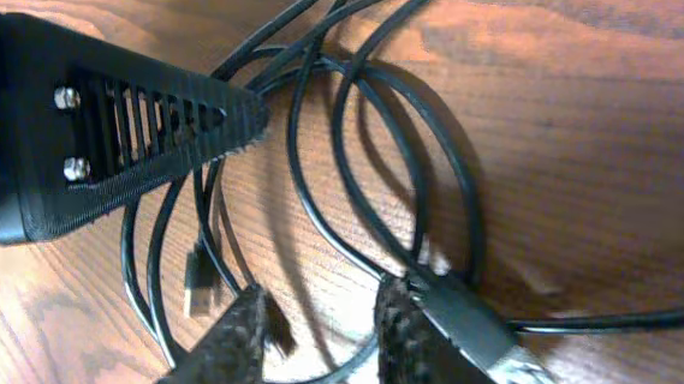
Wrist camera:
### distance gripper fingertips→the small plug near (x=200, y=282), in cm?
11.5 cm from the fingertips.

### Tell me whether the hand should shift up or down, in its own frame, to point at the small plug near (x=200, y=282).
It's down in the gripper's frame.

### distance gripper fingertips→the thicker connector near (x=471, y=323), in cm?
5.5 cm from the fingertips.

